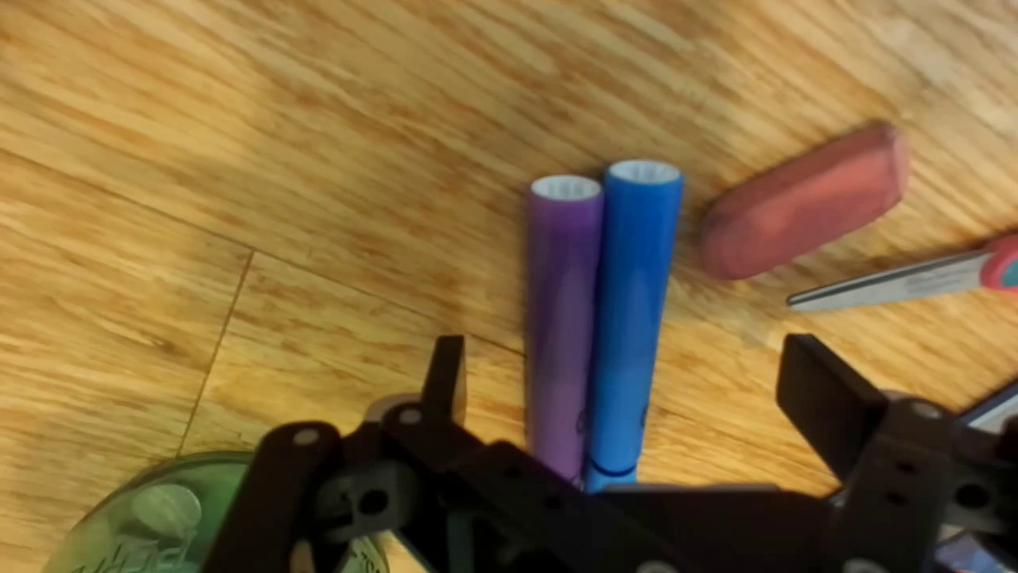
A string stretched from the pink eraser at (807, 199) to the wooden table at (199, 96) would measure 6 in.
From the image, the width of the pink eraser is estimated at 1 in.
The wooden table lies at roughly 5 in from the camera.
